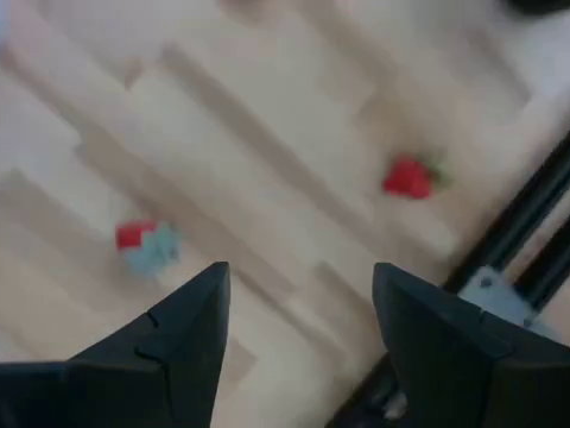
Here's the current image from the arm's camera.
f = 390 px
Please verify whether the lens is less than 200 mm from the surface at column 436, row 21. no
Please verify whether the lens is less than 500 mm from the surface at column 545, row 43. yes
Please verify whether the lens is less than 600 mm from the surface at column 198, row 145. yes
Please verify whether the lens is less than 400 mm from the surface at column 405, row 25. yes
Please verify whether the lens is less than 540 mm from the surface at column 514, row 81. yes
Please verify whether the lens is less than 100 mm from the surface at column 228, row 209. no
